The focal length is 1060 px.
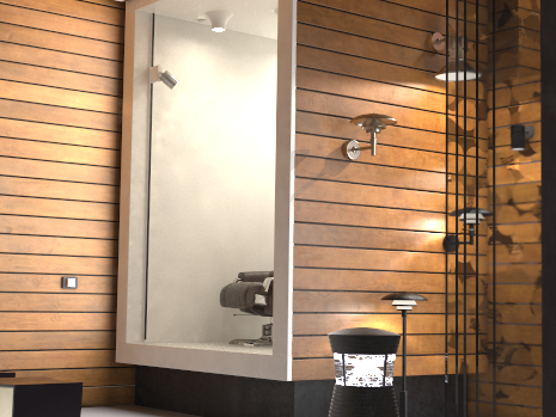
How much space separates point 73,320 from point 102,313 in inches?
9.3

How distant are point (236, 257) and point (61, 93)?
1.84 metres

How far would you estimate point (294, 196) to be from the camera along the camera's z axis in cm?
628

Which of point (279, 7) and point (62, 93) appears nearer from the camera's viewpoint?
point (279, 7)

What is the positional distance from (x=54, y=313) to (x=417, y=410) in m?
2.63

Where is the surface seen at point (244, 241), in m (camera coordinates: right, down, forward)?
(-0.26, 0.26, 8.34)

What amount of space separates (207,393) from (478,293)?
147 inches

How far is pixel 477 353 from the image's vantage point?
146 inches

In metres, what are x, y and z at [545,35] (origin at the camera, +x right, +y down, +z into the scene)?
(0.99, -0.64, 3.91)

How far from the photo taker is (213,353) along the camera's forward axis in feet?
22.2

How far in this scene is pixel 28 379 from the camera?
5.17 m

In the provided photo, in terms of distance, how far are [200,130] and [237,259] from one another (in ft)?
3.44

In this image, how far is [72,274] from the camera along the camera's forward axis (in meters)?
7.63

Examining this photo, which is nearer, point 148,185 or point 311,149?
point 311,149

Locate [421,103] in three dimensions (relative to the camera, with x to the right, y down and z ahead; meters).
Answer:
(0.95, -0.69, 6.99)

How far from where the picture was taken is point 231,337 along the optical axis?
26.9 ft

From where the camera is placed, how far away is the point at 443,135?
7.10 m

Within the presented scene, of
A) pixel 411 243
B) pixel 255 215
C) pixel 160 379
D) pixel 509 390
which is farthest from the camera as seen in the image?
pixel 255 215

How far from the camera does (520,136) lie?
12.4ft

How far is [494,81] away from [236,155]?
4.74m

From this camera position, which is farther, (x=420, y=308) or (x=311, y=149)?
(x=420, y=308)

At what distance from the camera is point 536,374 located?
12.4 ft

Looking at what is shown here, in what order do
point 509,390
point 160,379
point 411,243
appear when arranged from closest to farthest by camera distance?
point 509,390
point 411,243
point 160,379
